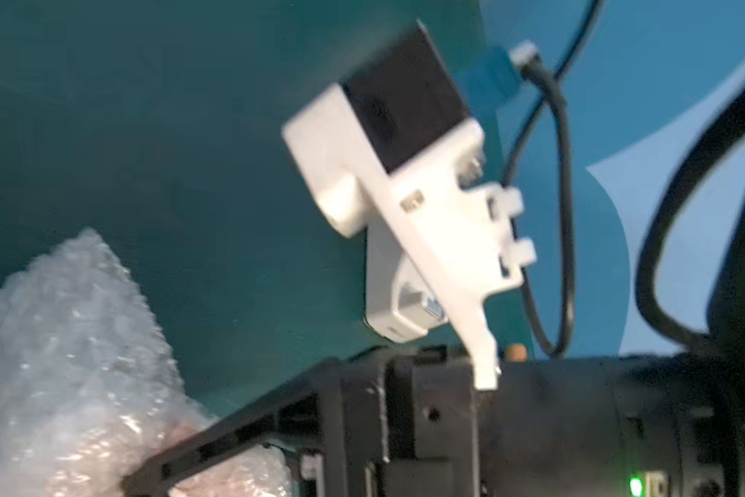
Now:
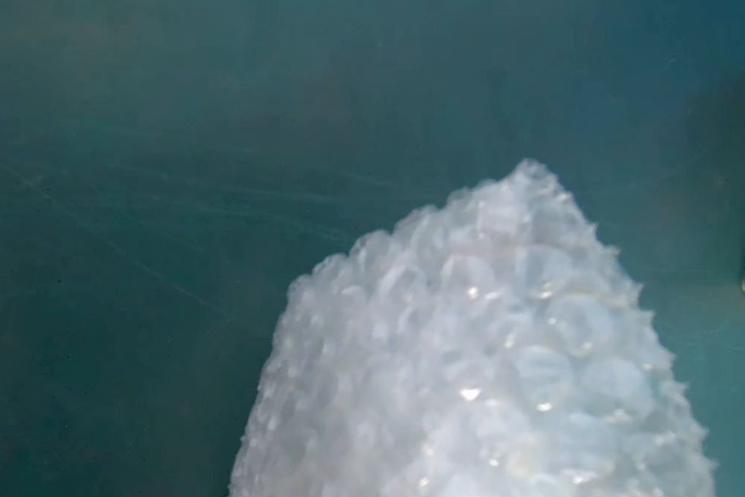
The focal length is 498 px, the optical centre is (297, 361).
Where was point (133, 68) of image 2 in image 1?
out of view
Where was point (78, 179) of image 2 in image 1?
out of view
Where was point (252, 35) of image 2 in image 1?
out of view
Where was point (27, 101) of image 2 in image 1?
out of view
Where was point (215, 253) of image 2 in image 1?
out of view
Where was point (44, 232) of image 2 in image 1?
out of view
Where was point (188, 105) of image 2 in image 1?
out of view
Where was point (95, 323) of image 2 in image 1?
out of view
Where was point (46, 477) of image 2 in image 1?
out of view
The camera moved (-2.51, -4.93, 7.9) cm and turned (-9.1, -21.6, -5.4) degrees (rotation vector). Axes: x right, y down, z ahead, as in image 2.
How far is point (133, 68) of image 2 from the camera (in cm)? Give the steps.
Same point in image 1: out of view, so can't triangulate
Depth by eye ≈ 11.6 cm
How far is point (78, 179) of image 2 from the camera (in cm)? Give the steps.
Same point in image 1: out of view, so can't triangulate
Depth by eye ≈ 11.3 cm
